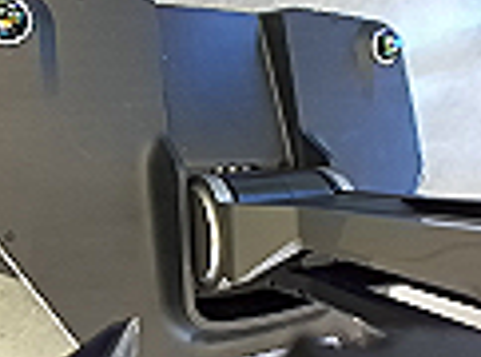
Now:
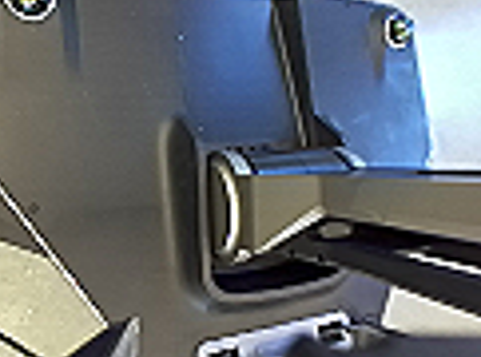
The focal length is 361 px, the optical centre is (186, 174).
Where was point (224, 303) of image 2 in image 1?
[208, 331]
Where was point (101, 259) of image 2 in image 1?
[79, 288]
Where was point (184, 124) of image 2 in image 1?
[166, 146]
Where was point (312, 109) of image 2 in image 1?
[299, 128]
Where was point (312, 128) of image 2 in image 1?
[300, 147]
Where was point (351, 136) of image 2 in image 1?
[339, 156]
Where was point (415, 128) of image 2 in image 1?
[405, 145]
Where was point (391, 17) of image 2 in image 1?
[379, 33]
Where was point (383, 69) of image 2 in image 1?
[372, 85]
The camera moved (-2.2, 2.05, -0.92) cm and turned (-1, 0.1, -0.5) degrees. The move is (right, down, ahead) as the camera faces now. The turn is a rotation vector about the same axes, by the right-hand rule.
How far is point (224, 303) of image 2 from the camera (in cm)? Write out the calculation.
In image 1: (208, 331)
Lens distortion: small
Corrected for the turn = (208, 331) rotated by (1, -0.1, 0.5) degrees = (206, 324)
Parallax in y = 324 - 303 = 21 px
Pixels from centre = 324 - 174 = 150 px
Depth = (focal length * move down - pixels from centre * move ahead) / parallax = (361 * 2.05 - 150 * (-0.92)) / 21 = (740.05 - (-138)) / 21 = 878.05 / 21 = 41.8 cm
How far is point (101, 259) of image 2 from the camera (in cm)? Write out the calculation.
In image 1: (79, 288)
Lens distortion: small
Corrected for the turn = (79, 288) rotated by (1, -0.1, 0.5) degrees = (78, 280)
Parallax in x = 78 - 101 = -23 px
Pixels from centre = 78 - 186 = -108 px
Depth = (focal length * move right - pixels from centre * move ahead) / parallax = (361 * (-2.2) - (-108) * (-0.92)) / (-23) = (-794.2 - 99.36) / (-23) = -893.56 / (-23) = 38.9 cm
